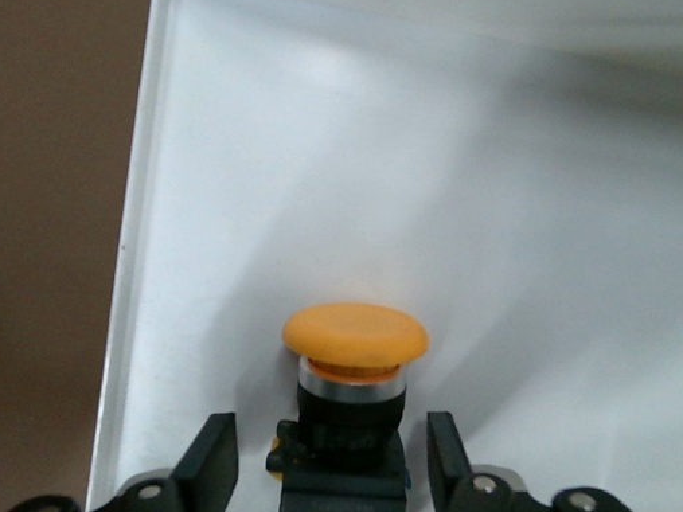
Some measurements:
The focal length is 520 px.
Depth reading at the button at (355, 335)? Close to 14.1 cm.
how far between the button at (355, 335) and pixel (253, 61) It's about 8.4 cm.
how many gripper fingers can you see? there are two gripper fingers in view.
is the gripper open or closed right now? it's open
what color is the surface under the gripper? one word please white
